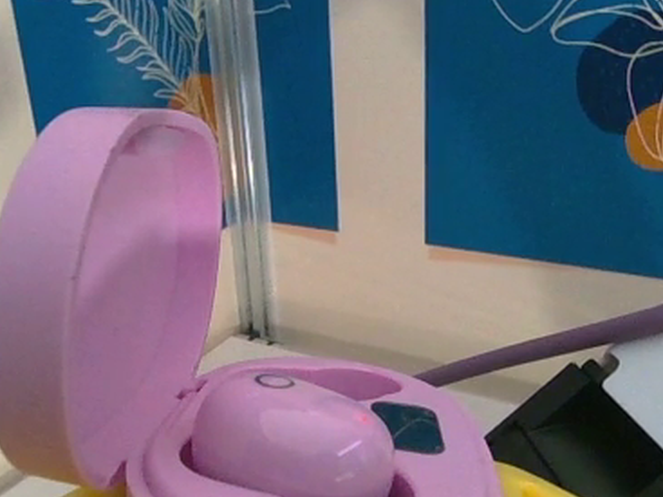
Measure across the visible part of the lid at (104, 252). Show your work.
Real size ≈ 4.2 cm
Opposite edges: (72, 482), (124, 111)
Apparent size = √((124 - 72)² + (482 - 111)²) = 375 px
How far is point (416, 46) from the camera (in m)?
0.73
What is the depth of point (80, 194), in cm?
7.2
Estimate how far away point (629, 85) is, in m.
0.63
